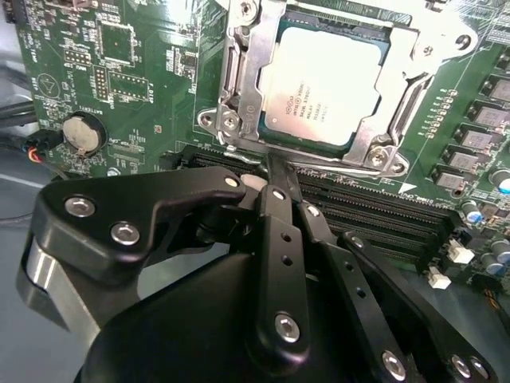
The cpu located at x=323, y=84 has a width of 5 centimeters.
